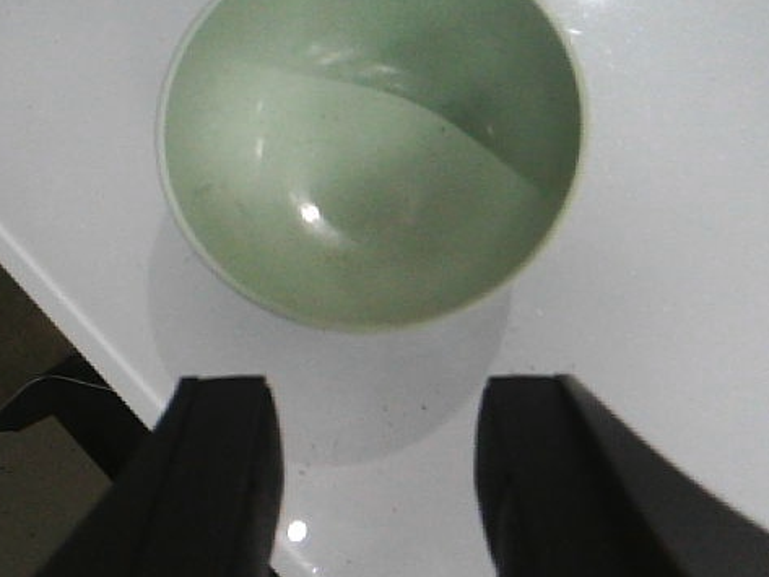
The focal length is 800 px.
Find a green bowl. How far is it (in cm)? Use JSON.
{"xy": [369, 130], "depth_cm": 29.8}
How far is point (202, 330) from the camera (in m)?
0.300
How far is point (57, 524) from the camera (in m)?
0.767
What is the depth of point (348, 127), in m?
0.298
